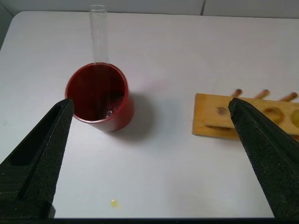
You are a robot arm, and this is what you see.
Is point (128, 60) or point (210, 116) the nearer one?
point (210, 116)
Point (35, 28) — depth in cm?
~40.2 cm
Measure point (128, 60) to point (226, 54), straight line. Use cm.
~17.0 cm
